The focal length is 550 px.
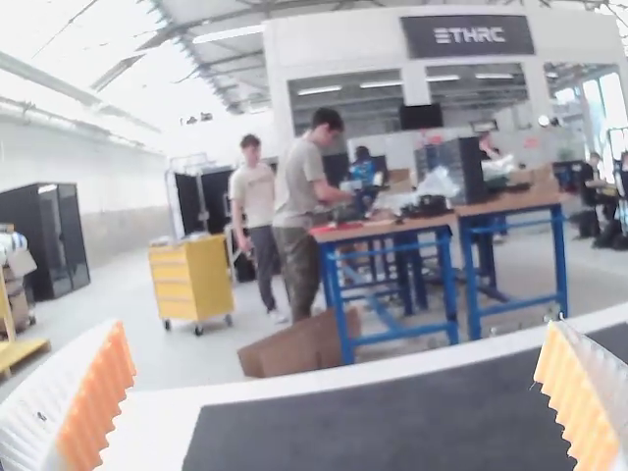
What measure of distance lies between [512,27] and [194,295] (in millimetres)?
4229

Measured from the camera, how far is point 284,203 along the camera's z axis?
3755 millimetres

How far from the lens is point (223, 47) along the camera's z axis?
761.4 centimetres

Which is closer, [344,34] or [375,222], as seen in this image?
[375,222]

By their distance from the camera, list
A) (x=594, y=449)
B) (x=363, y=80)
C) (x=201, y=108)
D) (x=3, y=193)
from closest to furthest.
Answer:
(x=594, y=449)
(x=363, y=80)
(x=3, y=193)
(x=201, y=108)

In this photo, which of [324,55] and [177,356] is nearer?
[177,356]

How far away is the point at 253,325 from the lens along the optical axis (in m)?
5.038

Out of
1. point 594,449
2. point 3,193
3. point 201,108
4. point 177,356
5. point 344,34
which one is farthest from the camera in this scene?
point 201,108

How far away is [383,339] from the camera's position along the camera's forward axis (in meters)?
3.317

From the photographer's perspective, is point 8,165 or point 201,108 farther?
point 201,108

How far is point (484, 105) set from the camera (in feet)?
21.361

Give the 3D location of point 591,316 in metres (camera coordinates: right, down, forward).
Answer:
(0.613, 0.173, 1.175)

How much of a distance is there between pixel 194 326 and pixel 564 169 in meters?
5.106

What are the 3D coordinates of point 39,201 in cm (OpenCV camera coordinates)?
(-427.2, -62.4, 661.6)

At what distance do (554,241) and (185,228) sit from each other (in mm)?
5311

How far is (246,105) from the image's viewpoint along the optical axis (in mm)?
9040

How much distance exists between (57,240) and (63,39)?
2.986 meters

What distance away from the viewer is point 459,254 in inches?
198.99

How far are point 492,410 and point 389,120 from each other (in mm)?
5922

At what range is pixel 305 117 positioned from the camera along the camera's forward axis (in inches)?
226.78

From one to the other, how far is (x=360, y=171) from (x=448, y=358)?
10.245 feet

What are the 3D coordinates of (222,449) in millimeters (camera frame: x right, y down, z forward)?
(-180, 318, 771)

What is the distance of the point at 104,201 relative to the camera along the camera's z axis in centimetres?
867.1
